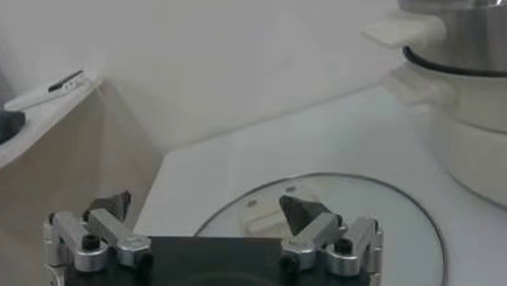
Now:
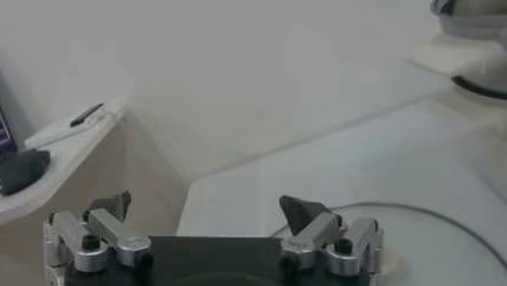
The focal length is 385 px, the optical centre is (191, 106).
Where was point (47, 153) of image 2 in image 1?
[22, 114]
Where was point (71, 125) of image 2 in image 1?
[49, 90]
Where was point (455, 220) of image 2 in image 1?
[401, 189]
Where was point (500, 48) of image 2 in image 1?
[440, 22]
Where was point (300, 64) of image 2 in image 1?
[275, 40]
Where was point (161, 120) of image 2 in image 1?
[139, 90]
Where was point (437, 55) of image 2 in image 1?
[387, 28]
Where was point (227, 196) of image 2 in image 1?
[198, 165]
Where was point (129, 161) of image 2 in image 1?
[107, 129]
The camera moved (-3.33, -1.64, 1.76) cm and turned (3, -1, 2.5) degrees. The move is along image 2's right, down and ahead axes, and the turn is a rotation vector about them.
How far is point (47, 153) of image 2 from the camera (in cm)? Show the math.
Same point in image 1: (22, 114)
Lens distortion: small
Corrected for the turn = (22, 114) rotated by (-3, 1, -2.5) degrees = (30, 141)
Shift in x = 30 - 47 = -17 px
Pixels from centre = 30 - 191 = -161 px
Depth = (focal length · move right - pixels from centre · move ahead) / shift = (385 · (-3.33) - (-161) · 1.76) / (-17) = (-1282.05 - (-283.36)) / (-17) = -998.69 / (-17) = 58.7 cm
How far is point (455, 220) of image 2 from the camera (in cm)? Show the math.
Same point in image 1: (401, 189)
Lens distortion: small
Corrected for the turn = (401, 189) rotated by (-3, 1, -2.5) degrees = (416, 202)
Shift in x = 416 - 455 = -39 px
Pixels from centre = 416 - 191 = 225 px
Depth = (focal length · move right - pixels from centre · move ahead) / shift = (385 · (-3.33) - 225 · 1.76) / (-39) = (-1282.05 - 396) / (-39) = -1678.05 / (-39) = 43.0 cm
